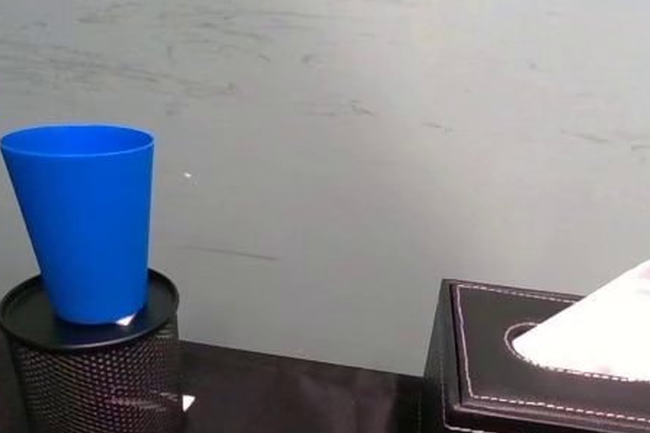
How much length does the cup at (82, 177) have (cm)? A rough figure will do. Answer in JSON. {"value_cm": 9}
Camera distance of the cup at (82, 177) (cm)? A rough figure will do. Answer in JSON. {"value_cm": 23}
